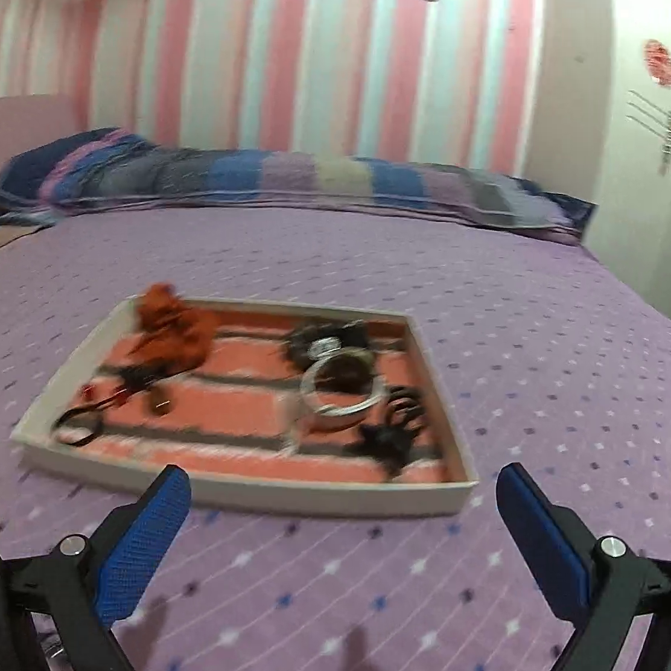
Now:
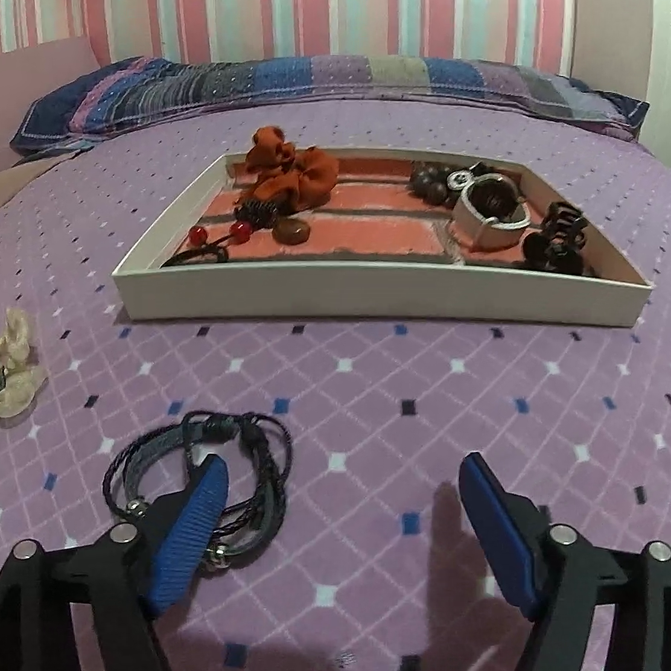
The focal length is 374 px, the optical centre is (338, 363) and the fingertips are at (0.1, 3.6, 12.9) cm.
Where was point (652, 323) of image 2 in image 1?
[488, 504]
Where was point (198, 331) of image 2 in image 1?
[71, 492]
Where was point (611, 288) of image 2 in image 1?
[410, 492]
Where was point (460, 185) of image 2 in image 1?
[320, 355]
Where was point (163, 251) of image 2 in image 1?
[56, 410]
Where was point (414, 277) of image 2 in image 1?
[212, 486]
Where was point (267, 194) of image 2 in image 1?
[144, 360]
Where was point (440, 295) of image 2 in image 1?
[238, 498]
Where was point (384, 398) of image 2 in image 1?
[174, 581]
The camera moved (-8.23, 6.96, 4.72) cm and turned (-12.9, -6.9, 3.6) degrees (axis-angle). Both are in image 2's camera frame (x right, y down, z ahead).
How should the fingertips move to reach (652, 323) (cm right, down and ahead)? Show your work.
Same point in image 1: (488, 504)
Lens distortion: too large to triangulate
Depth ≈ 19.6 cm
Right of the camera ≈ 22.5 cm
Down from the camera ≈ -2.9 cm
From the fingertips = (right, down, depth) - fingertips = (22.5, -2.9, 19.6) - (0.1, 3.6, 12.9) = (22.4, -6.5, 6.7) cm
Between the fingers? no
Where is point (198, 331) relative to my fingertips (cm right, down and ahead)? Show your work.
Same point in image 1: (71, 492)
Lens distortion: too large to triangulate
Depth ≈ 19.4 cm
Right of the camera ≈ -7.7 cm
Down from the camera ≈ -1.8 cm
From the fingertips = (right, down, depth) - fingertips = (-7.7, -1.8, 19.4) - (0.1, 3.6, 12.9) = (-7.8, -5.4, 6.5) cm
Between the fingers? no
